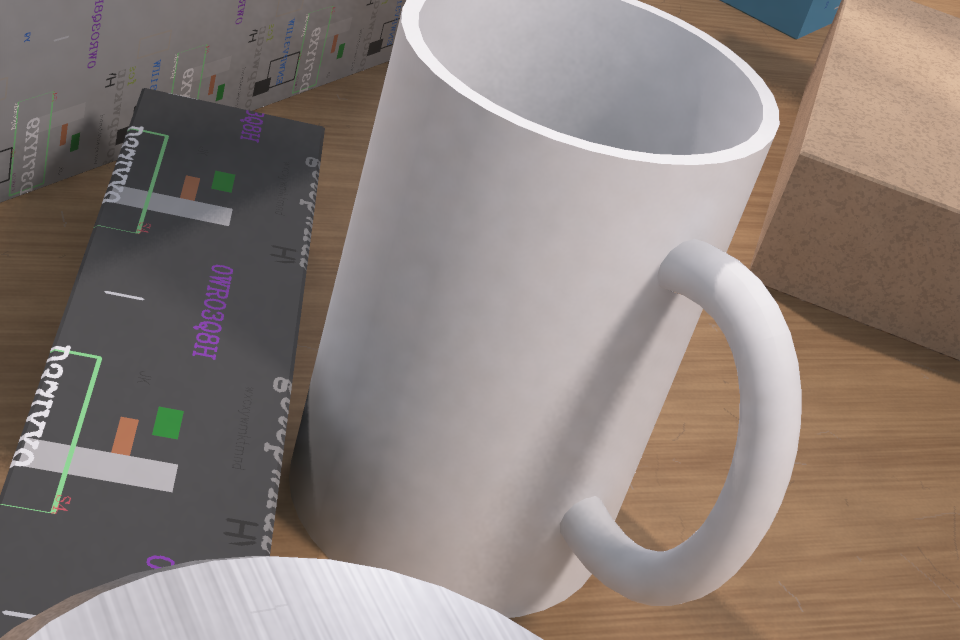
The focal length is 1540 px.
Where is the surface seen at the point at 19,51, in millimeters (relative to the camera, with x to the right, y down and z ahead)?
(-106, -62, 355)

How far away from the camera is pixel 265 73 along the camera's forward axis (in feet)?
1.448

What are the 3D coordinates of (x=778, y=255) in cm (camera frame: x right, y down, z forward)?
(8.4, -1.8, 43.4)

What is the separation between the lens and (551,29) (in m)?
0.304

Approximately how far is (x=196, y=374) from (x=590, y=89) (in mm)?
97

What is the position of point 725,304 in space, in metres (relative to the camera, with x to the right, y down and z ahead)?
(0.040, -0.003, 0.251)

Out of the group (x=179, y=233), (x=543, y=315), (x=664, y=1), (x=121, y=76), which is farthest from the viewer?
(x=664, y=1)

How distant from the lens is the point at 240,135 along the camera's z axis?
0.365 m

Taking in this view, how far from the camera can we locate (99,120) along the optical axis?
391 mm

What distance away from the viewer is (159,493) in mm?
261

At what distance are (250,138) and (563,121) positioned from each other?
0.286 feet

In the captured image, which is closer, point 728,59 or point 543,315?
point 543,315

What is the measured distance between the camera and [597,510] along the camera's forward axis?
0.293 m

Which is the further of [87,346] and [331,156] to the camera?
[331,156]

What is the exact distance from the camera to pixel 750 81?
11.16 inches

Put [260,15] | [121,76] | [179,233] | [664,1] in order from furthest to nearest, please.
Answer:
[664,1] > [260,15] > [121,76] > [179,233]

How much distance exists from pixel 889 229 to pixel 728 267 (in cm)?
18.3

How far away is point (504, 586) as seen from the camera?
0.986 feet

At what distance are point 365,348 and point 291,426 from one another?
6.1 centimetres

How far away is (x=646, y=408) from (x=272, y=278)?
85 mm

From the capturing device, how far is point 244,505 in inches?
10.39

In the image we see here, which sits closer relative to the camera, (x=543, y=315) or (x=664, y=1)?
(x=543, y=315)

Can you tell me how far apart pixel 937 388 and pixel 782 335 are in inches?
7.40
